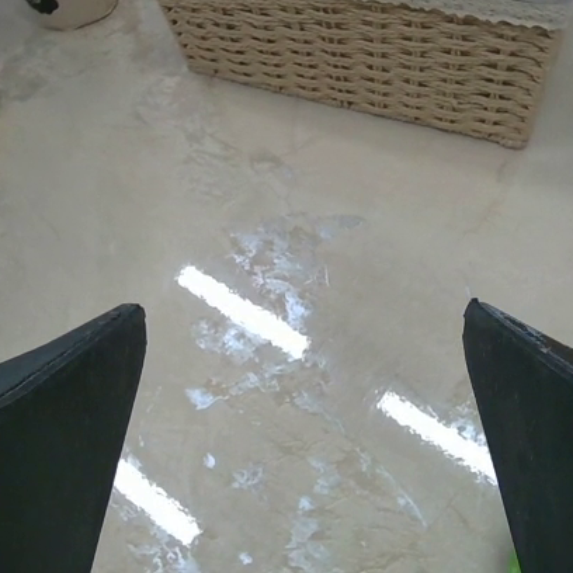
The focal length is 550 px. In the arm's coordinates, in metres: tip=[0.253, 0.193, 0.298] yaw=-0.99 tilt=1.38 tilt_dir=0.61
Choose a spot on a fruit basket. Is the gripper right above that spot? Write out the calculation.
Fruit basket: at (423, 35)
Spot straight below the gripper: (363, 459)
Offset right in the picture ~ 0.066 m
Offset up in the picture ~ 0.282 m
Picture right, in the arm's axes = (cos(yaw), sin(yaw)) = (cos(-0.99), sin(-0.99)) = (0.549, -0.836)
Picture up, in the arm's axes = (-sin(yaw), cos(yaw)) = (0.836, 0.549)
Move = offset right * picture right + offset up * picture up = 0.066 * (0.549, -0.836) + 0.282 * (0.836, 0.549) = (0.272, 0.100) m
Target = tip + move = (0.253, 0.193) + (0.272, 0.100) = (0.525, 0.293) m
Distance to move = sqrt(0.272**2 + 0.100**2) = 0.290 m
Lined up (within 0.02 m)? 0.290 >= 0.02, so no
